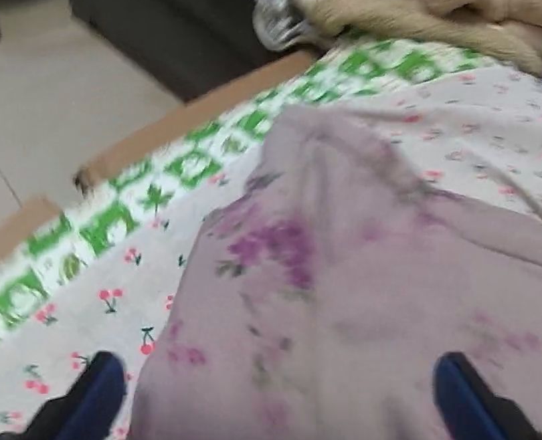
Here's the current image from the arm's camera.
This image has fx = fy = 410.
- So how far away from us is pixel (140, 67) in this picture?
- 80.7 cm.
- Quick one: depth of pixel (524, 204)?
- 28.1 cm.
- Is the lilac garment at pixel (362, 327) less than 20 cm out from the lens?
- Yes.
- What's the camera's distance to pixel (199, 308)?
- 14.1 cm.
